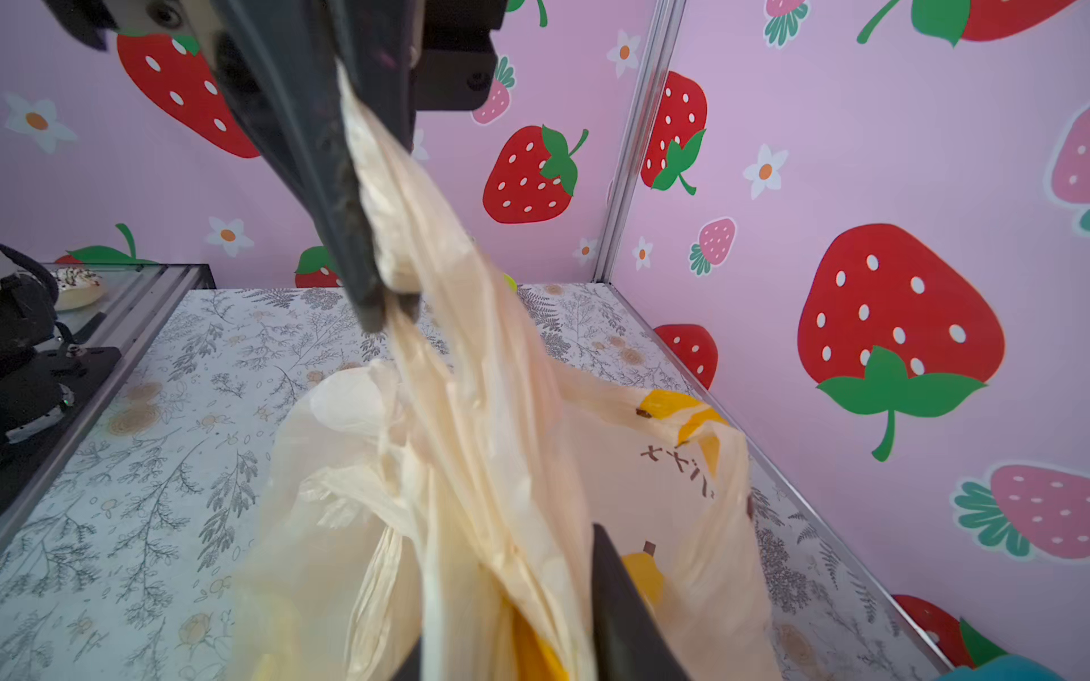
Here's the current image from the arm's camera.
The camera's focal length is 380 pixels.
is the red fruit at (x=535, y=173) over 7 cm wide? Yes
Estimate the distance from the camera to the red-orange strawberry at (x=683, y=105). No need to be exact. 63 cm from the camera.
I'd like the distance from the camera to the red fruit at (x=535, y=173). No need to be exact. It's 71 cm away.
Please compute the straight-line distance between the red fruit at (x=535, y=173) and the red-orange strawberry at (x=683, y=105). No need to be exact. Approximately 27 cm.
